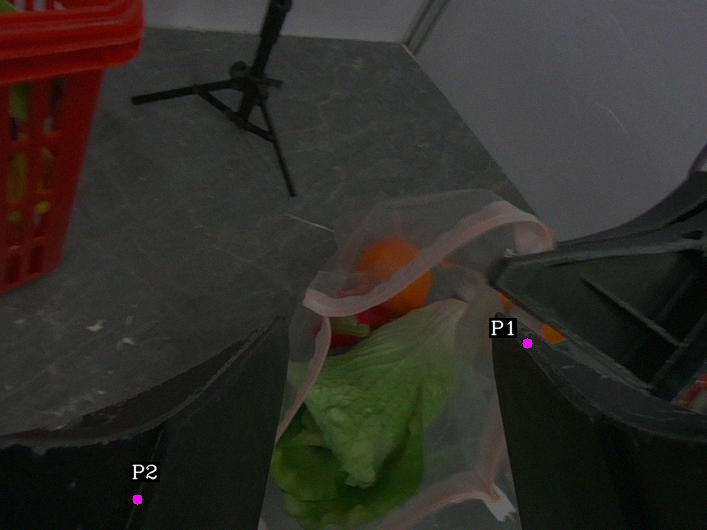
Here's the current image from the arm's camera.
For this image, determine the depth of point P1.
~113 mm
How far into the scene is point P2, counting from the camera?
~64 mm
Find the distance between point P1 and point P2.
~86 mm
